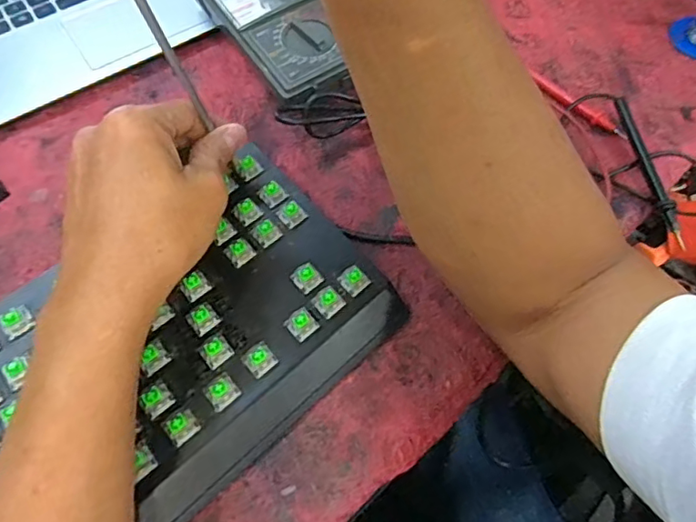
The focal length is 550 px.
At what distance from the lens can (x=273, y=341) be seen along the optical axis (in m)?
0.308

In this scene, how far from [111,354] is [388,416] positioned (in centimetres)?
14.4

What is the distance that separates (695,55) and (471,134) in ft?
1.133

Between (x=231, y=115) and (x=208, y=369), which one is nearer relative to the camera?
(x=208, y=369)

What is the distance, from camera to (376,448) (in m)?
0.299

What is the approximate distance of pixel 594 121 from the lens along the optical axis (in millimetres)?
383

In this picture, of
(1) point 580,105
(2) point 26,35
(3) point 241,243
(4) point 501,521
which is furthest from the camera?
(4) point 501,521

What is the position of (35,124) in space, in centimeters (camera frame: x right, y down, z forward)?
(-23.1, -10.3, 40.6)

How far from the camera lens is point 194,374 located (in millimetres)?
301

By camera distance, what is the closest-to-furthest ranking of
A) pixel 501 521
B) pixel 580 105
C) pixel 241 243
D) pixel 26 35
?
pixel 241 243 < pixel 580 105 < pixel 26 35 < pixel 501 521

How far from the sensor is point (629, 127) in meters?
0.371

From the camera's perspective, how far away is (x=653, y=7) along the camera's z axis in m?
0.455

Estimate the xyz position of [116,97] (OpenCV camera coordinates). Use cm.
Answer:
(-17.8, -12.8, 41.9)

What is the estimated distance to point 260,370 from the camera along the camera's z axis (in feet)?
0.986

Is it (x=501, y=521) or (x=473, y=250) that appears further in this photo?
(x=501, y=521)

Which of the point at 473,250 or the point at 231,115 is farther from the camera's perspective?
the point at 231,115

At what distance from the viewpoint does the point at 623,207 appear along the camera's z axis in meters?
0.358

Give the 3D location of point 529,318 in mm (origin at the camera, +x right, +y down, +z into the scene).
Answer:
(87, 26, 265)

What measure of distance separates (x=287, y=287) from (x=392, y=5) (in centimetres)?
18.7

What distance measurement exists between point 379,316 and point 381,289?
0.049ft

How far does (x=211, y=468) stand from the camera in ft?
0.965

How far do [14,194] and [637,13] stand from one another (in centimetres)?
51.9

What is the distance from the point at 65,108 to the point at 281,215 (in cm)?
21.2
